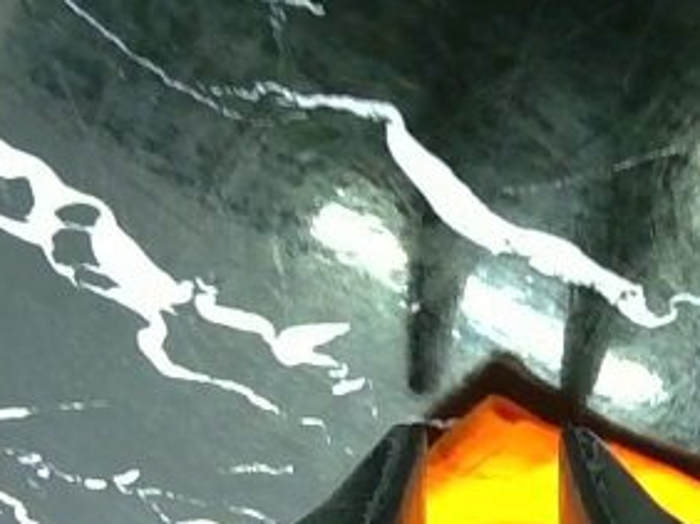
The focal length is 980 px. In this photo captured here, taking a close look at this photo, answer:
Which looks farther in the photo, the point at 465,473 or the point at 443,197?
the point at 465,473

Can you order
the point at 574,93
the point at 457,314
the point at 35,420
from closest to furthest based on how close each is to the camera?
the point at 574,93 < the point at 457,314 < the point at 35,420

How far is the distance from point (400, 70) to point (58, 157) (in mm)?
48

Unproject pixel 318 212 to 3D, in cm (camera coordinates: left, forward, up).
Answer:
(0.4, 13.3, 0.6)

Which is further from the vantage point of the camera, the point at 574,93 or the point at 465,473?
the point at 465,473

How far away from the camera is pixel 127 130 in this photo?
5.13 inches

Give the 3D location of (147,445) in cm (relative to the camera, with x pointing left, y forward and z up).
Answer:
(3.4, 17.2, -3.2)

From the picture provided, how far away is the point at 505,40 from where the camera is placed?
0.366ft

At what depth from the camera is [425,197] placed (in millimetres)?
128

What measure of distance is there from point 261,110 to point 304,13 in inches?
0.57

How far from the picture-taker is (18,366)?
164 mm

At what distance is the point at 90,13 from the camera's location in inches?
4.74

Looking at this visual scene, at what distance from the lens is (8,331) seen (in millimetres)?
159

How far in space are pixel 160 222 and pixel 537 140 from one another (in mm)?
53

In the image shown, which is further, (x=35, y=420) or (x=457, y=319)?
(x=35, y=420)

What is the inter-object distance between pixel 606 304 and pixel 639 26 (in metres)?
0.042

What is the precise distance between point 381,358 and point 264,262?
0.078 feet

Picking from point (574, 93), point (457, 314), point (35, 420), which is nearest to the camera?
point (574, 93)

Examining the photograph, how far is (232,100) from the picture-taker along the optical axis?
0.124 metres

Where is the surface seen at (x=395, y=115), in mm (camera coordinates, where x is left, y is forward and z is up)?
(-6, 121, 18)

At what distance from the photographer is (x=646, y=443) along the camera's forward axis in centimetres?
15.0

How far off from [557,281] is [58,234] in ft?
0.230

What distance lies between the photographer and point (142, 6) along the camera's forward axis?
0.389ft
